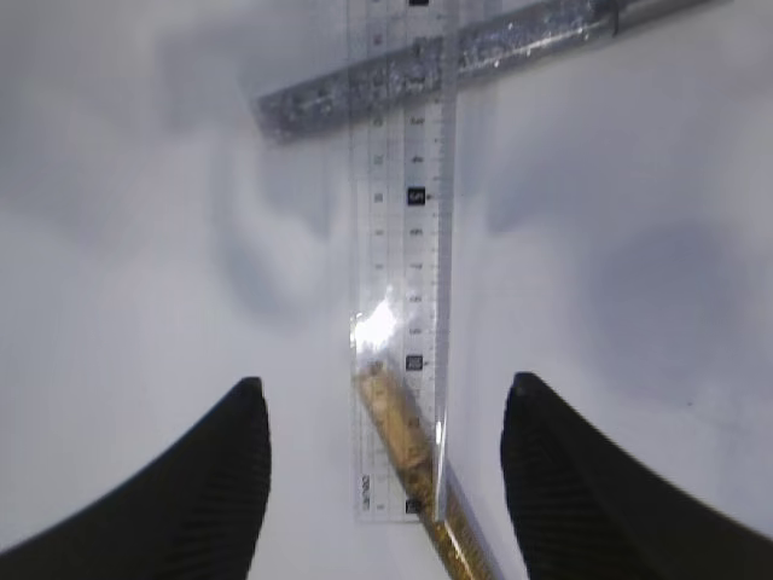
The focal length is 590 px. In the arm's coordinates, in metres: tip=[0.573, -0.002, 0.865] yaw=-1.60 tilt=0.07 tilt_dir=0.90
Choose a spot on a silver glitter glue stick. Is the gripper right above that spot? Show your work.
Silver glitter glue stick: pixel (533, 33)
Where the gripper would land: (392, 264)
Offset right in the picture ≈ 0.038 m
Offset up in the picture ≈ 0.067 m
Picture right, in the arm's axes = (cos(yaw), sin(yaw)) = (cos(-1.60), sin(-1.60)) = (-0.029, -1.000)
Picture up, in the arm's axes = (-sin(yaw), cos(yaw)) = (1.000, -0.029)
Move = offset right × picture right + offset up × picture up = 0.038 × (-0.029, -1.000) + 0.067 × (1.000, -0.029) = (0.066, -0.040) m
Goal = tip + move = (0.573, -0.002) + (0.066, -0.040) = (0.639, -0.042) m
Length of the move = √(0.066² + (-0.040)²) = 0.077 m
Lined up (within 0.02 m)? 0.077 ≥ 0.02, so no
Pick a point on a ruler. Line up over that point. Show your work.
Ruler: pixel (401, 150)
Where the gripper would land: (392, 264)
Offset right in the picture ≈ 0.003 m
Offset up in the picture ≈ 0.035 m
Picture right, in the arm's axes = (cos(yaw), sin(yaw)) = (cos(-1.60), sin(-1.60)) = (-0.029, -1.000)
Picture up, in the arm's axes = (-sin(yaw), cos(yaw)) = (1.000, -0.029)
Move = offset right × picture right + offset up × picture up = 0.003 × (-0.029, -1.000) + 0.035 × (1.000, -0.029) = (0.035, -0.004) m
Goal = tip + move = (0.573, -0.002) + (0.035, -0.004) = (0.608, -0.006) m
Length of the move = √(0.035² + (-0.004)²) = 0.035 m
Lined up before the move (within 0.02 m)? 0.035 ≥ 0.02, so no
